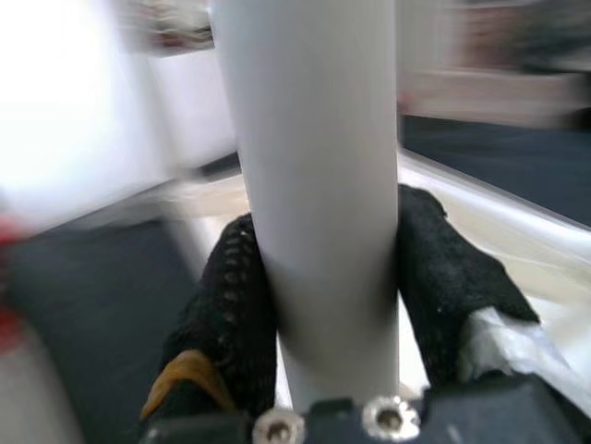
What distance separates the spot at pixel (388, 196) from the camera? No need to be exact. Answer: 71 mm
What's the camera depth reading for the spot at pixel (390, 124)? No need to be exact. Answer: 67 mm
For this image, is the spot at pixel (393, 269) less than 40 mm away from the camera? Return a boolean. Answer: false
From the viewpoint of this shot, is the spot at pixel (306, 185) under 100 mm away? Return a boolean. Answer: true
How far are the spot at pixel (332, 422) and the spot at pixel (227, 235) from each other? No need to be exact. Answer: 40 mm
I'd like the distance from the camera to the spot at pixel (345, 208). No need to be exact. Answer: 67 mm
